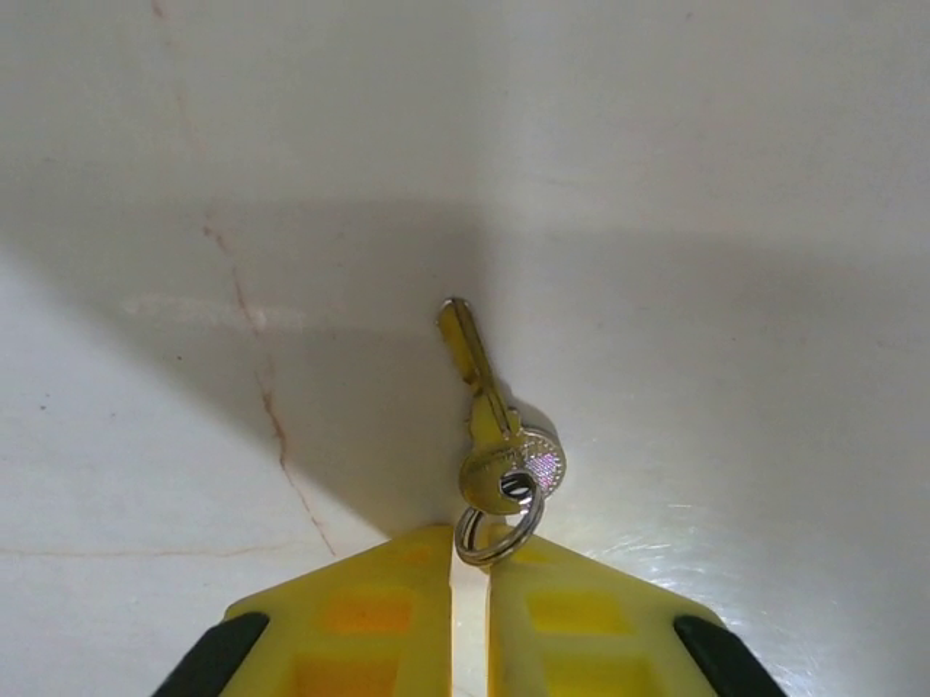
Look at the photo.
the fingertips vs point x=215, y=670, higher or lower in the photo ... higher
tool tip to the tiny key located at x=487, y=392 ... 0.032 m
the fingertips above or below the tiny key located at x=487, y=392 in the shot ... below
